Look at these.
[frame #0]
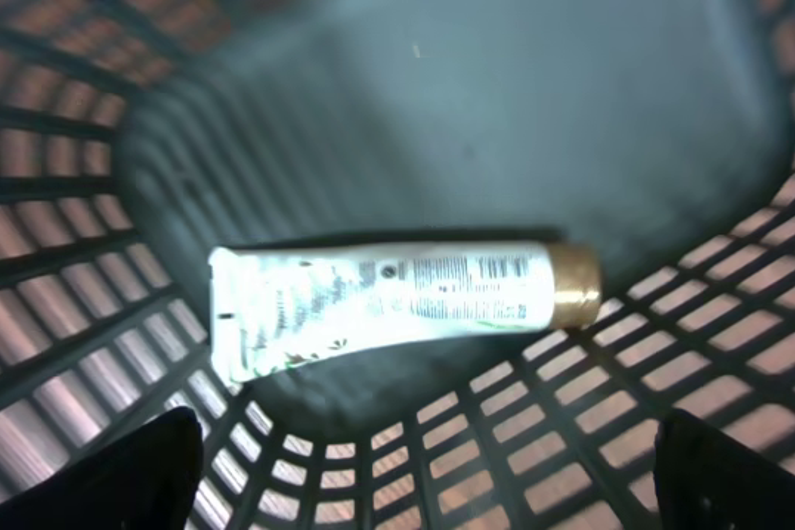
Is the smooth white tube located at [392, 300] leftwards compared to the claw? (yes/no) Yes
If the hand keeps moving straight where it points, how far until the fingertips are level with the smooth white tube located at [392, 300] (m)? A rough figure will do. 0.15m
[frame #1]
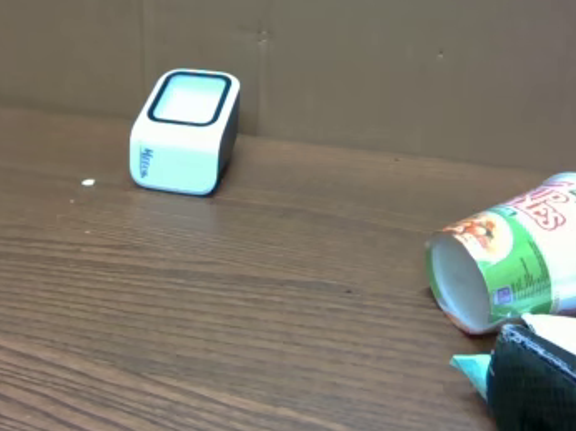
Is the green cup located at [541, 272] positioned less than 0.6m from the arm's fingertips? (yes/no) Yes
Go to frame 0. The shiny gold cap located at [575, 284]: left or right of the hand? Right
